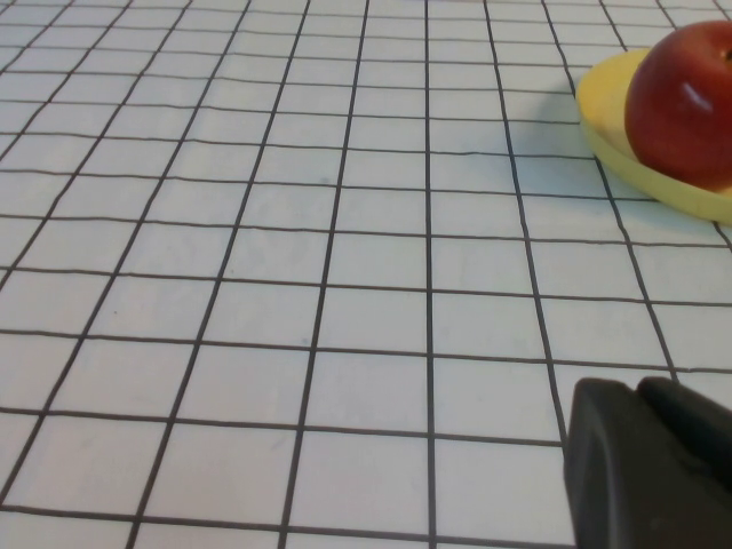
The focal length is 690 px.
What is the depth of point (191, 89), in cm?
45.9
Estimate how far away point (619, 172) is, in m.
0.367
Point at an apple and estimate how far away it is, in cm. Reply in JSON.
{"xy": [679, 92], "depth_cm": 32.2}
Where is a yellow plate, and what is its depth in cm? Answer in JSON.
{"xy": [603, 86], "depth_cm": 43.3}
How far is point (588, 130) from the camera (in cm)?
38.4
